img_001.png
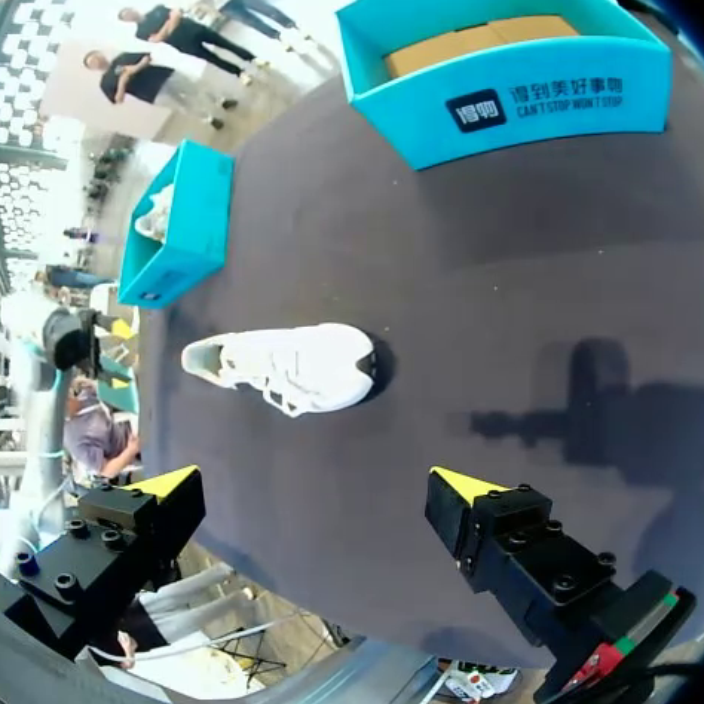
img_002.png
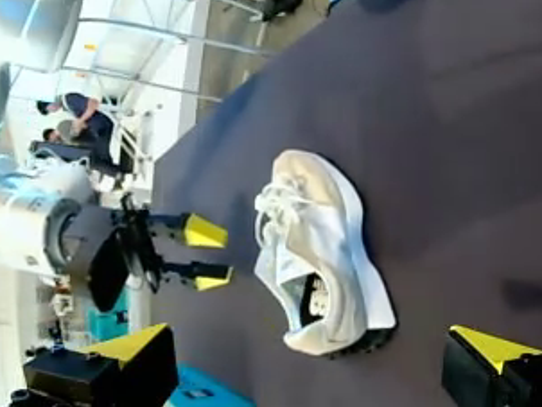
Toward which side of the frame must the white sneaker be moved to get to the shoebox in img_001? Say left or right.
left
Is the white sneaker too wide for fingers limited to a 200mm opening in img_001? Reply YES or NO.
NO
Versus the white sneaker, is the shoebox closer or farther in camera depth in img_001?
farther
